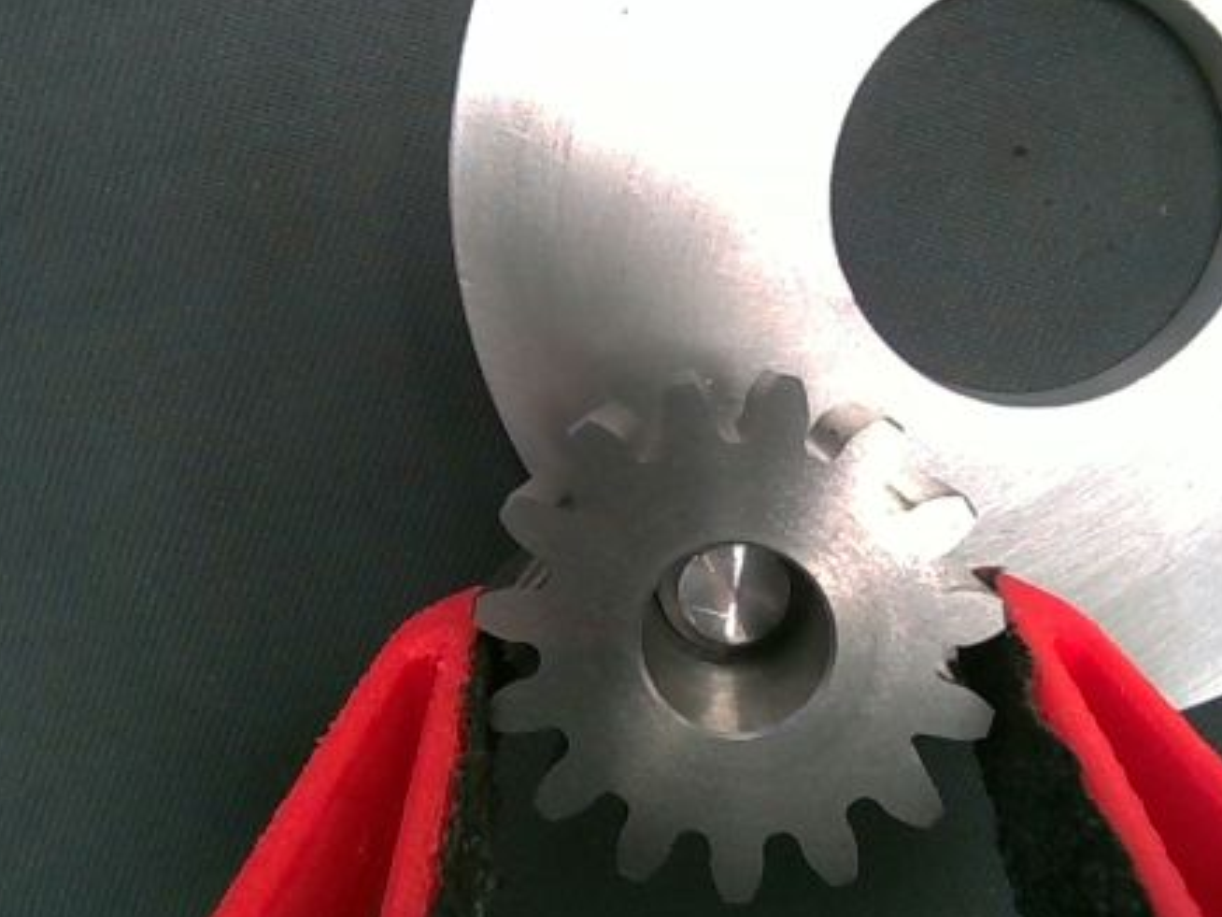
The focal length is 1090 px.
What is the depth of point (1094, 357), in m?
0.136
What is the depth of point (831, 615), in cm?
8.3
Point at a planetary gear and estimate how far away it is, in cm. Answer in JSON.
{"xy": [744, 615], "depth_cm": 9.5}
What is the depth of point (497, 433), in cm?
13.8
